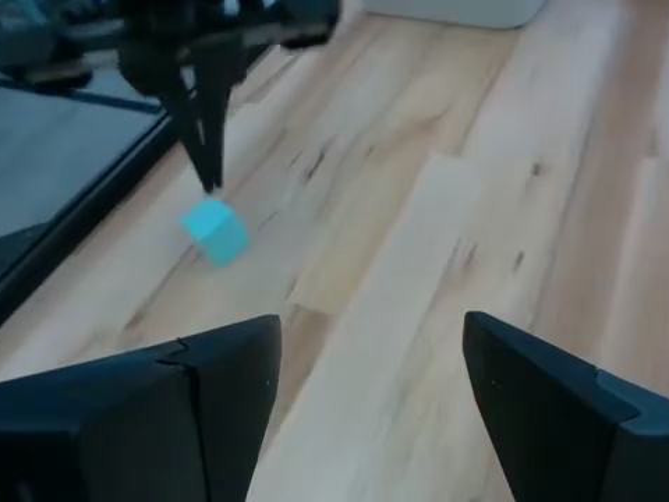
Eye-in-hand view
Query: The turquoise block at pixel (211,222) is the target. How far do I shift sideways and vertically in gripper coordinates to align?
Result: Left: 8.8 centimetres; down: 2.5 centimetres
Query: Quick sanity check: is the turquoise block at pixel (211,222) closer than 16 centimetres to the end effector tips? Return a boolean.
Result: False
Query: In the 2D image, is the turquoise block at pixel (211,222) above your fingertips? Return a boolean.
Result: True
